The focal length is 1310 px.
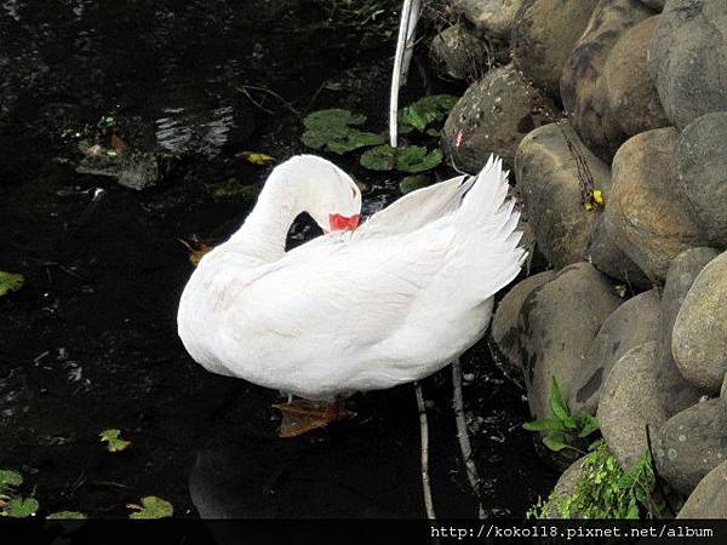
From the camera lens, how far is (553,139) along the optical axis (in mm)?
6137

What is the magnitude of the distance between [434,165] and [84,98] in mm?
2351

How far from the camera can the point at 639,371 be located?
4801mm

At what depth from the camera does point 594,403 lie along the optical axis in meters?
5.08

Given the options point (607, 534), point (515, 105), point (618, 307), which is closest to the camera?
point (607, 534)

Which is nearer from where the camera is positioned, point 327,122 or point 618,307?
point 618,307

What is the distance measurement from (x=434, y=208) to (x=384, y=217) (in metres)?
0.24

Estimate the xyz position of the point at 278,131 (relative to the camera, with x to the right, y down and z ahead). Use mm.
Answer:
(-511, -845, 7867)

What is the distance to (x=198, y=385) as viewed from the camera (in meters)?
5.86

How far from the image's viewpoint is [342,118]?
7.90m

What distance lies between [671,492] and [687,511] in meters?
0.45

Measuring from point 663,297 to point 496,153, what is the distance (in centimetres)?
240

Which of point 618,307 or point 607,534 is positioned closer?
point 607,534

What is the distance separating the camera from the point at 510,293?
6012 mm

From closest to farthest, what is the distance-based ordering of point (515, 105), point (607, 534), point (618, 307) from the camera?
point (607, 534) → point (618, 307) → point (515, 105)

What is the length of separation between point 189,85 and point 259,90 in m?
0.46

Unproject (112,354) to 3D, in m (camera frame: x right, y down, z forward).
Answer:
(-1.15, 0.37, 6.02)

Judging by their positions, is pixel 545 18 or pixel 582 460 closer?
pixel 582 460

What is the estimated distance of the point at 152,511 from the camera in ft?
16.8

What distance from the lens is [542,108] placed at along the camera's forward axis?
6664 mm

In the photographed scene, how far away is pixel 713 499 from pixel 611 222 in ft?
5.40

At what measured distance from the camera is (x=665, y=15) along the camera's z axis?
496 centimetres

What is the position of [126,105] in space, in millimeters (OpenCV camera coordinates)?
(-1462, -1028, 8109)
